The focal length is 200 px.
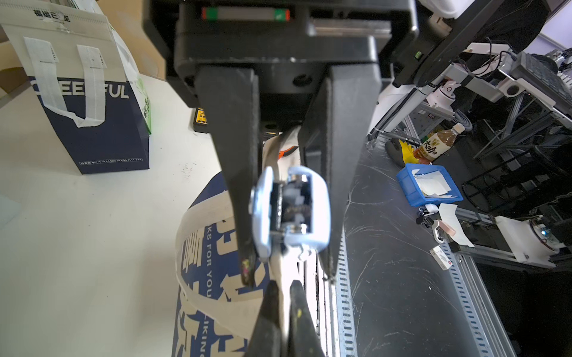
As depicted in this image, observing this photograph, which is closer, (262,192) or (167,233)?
(262,192)

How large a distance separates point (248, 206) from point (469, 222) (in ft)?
2.927

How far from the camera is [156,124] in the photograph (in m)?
0.531

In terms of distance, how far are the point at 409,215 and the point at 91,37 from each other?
32.36 inches

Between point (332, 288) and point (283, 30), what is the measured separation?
477 mm

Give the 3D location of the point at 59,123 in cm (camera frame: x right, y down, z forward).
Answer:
(-38.1, -8.7, 33.7)

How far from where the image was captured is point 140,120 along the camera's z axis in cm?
41.3

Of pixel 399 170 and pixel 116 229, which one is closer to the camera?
pixel 116 229

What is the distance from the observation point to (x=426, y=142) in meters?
0.740

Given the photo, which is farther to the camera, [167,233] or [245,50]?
[167,233]

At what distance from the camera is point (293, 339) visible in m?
0.063

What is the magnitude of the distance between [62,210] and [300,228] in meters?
0.512

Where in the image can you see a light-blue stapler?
(290,213)

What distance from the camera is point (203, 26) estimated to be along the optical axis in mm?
72

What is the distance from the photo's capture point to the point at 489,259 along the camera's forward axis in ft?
2.057

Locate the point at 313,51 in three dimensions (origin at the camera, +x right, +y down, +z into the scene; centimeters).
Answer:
(1.1, -4.4, 7.5)

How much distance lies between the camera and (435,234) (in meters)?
0.617

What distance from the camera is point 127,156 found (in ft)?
1.377
